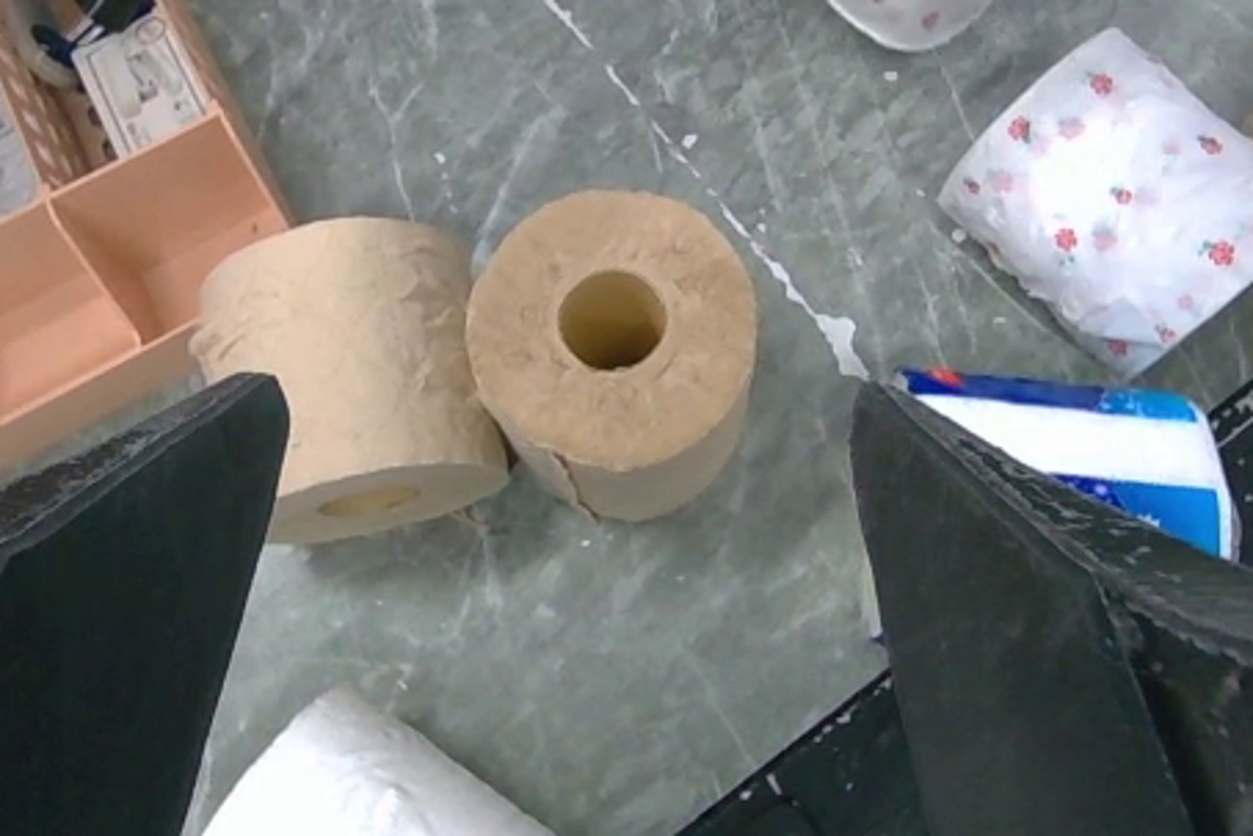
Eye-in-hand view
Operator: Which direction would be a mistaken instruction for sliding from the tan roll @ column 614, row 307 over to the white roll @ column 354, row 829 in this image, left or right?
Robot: right
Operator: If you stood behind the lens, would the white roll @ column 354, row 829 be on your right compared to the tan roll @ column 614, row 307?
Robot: no
